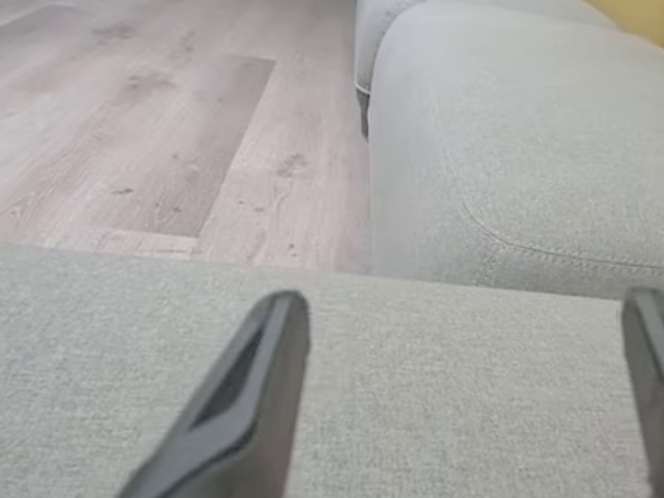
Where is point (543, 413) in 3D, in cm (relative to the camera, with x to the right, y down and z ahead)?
(8.4, 6.6, 31.3)

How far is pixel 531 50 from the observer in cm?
113.1

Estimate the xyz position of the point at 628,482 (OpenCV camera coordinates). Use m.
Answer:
(0.107, 0.085, 0.277)

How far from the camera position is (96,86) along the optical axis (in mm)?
1919

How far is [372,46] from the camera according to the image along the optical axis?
1.75 meters

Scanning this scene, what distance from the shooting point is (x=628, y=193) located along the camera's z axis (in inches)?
25.61

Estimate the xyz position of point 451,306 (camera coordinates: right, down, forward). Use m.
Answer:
(0.061, 0.030, 0.409)

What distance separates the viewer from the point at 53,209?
52.04 inches

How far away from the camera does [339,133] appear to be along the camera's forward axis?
1838 millimetres

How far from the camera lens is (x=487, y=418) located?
0.31 meters

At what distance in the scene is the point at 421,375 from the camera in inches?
13.15

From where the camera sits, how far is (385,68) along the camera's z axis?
1.34 metres
